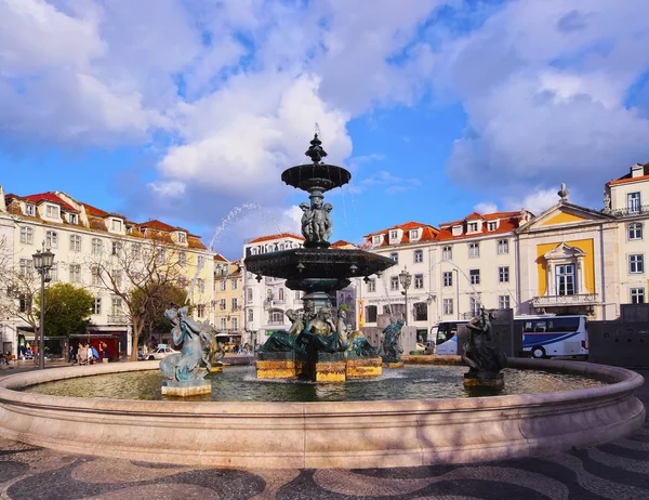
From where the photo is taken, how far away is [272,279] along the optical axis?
6644 cm

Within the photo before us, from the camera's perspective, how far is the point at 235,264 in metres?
71.1

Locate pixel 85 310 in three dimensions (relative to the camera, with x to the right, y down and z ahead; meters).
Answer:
(-19.12, 4.81, 44.16)

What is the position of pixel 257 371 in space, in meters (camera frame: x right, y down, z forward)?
(-1.36, 2.49, 11.25)

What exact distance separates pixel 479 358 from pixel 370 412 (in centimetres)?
433

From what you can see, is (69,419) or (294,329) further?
(294,329)

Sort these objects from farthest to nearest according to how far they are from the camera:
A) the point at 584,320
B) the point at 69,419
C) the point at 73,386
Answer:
the point at 584,320, the point at 73,386, the point at 69,419

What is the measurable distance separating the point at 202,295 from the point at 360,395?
53.5 meters

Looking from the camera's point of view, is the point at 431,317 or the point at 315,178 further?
the point at 431,317

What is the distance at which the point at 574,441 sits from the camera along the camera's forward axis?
6.25m

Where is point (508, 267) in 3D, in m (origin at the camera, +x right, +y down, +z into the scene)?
(17.06, 1.65, 50.97)

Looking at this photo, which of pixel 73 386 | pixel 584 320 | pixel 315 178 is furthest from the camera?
pixel 584 320

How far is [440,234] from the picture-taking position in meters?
56.6

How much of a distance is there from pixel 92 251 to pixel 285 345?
1675 inches

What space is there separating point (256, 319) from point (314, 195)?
2090 inches

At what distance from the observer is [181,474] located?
17.6 ft

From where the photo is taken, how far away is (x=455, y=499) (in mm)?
4660

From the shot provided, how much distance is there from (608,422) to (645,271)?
141ft

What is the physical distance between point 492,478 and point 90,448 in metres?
4.29

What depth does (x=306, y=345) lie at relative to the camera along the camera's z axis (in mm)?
11320

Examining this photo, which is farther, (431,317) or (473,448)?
(431,317)

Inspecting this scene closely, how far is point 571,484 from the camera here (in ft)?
16.6

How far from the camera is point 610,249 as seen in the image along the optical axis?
45.3 m
